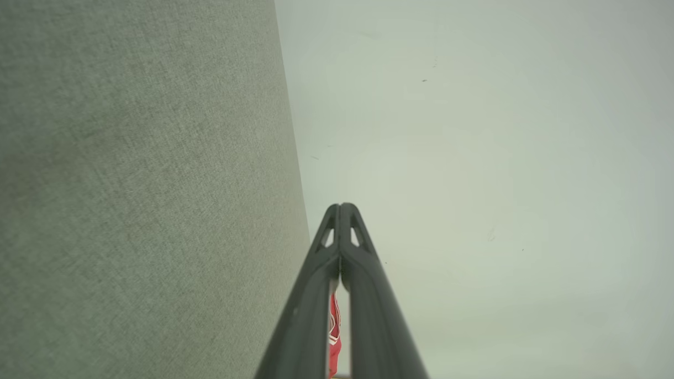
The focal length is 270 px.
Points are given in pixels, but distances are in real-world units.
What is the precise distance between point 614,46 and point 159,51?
0.629 metres

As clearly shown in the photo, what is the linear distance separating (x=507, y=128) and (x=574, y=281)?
43.9 centimetres

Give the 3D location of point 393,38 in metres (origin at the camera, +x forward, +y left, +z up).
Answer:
(0.449, -0.093, 0.249)

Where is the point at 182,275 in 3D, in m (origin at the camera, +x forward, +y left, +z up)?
(0.196, 0.117, -0.065)

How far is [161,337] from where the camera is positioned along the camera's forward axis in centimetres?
17.5

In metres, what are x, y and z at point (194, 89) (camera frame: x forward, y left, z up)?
(0.214, 0.114, 0.080)

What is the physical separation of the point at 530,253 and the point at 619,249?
0.202 m

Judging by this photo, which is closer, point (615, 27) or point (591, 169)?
point (615, 27)

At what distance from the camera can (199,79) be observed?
221 millimetres

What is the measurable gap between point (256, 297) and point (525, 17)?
0.570m

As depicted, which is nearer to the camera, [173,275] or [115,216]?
[115,216]

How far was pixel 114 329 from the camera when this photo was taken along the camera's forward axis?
143mm

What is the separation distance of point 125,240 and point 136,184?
34mm

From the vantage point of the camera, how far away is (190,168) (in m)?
0.207

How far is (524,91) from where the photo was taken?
0.458m

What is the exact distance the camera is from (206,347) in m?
0.222

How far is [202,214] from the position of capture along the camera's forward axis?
220 millimetres

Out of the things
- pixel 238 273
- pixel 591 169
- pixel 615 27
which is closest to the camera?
pixel 238 273

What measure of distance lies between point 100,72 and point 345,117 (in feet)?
1.331

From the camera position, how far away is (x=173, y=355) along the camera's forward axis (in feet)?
0.609

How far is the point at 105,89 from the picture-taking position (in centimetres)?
14.0

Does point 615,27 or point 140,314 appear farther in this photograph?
point 615,27

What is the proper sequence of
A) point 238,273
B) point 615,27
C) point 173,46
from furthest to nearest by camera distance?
point 615,27
point 238,273
point 173,46
